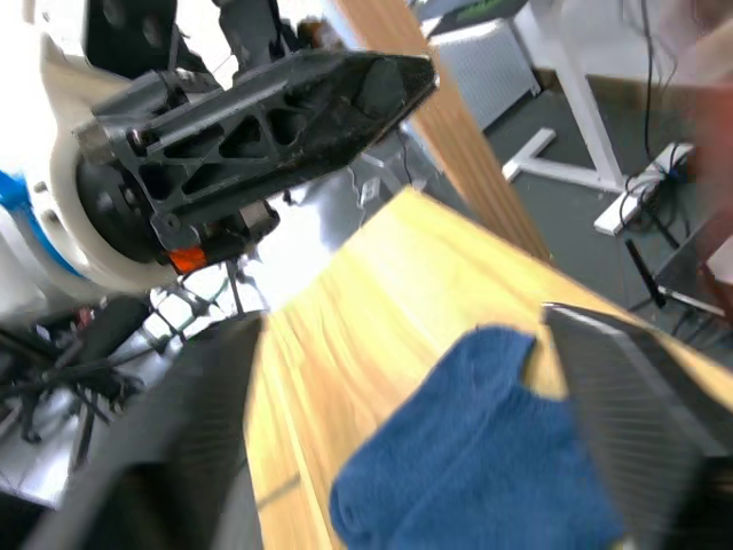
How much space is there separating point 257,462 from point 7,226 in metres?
0.327

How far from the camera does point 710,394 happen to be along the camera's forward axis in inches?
2.58

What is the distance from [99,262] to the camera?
0.458 feet

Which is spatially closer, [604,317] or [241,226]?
[604,317]

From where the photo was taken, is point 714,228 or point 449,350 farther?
point 714,228

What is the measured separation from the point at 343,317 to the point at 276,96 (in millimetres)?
390

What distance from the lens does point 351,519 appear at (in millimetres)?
290

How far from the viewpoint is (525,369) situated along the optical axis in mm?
301

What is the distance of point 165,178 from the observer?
11.9cm

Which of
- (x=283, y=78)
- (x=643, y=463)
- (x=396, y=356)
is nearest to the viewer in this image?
(x=643, y=463)

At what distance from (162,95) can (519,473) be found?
10.46 inches

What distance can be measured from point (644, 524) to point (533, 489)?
0.205 meters

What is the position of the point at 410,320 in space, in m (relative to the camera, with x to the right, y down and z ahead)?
(0.040, 0.044, 0.417)

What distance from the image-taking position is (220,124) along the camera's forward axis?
0.345 feet

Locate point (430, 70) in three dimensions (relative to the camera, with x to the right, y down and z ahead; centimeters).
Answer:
(1.5, -4.9, 10.9)

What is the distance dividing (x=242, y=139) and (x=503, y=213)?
1.322 ft

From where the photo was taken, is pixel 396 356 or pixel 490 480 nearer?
pixel 490 480

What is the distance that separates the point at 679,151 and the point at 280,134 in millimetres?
1351

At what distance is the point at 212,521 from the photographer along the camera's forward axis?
0.256 ft

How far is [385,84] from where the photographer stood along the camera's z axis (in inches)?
4.08

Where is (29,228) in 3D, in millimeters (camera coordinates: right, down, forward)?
(-105, -14, 138)

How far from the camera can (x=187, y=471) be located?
70 mm

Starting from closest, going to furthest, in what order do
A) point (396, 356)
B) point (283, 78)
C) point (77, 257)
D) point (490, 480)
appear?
1. point (283, 78)
2. point (77, 257)
3. point (490, 480)
4. point (396, 356)
